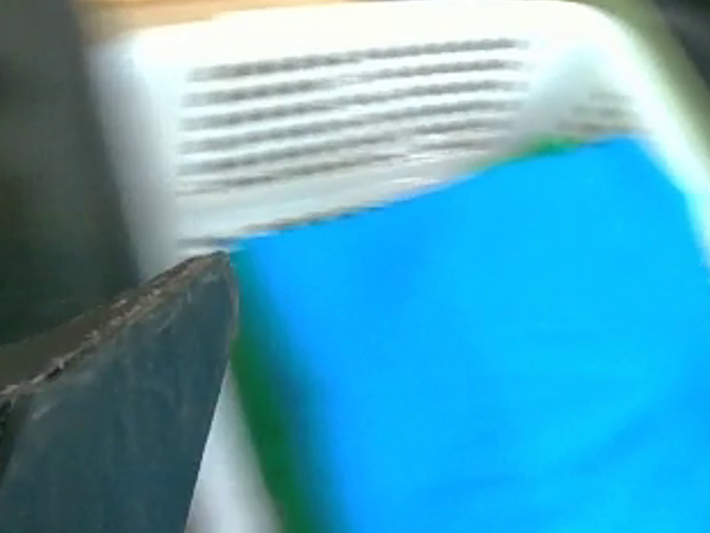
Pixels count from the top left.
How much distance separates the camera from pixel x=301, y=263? 35.5 centimetres
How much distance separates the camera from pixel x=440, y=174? 49.0 centimetres
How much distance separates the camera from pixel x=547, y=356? 35.2 centimetres
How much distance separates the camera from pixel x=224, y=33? 36.4 centimetres
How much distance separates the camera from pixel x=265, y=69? 38.3 centimetres
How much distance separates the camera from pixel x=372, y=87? 41.9 centimetres
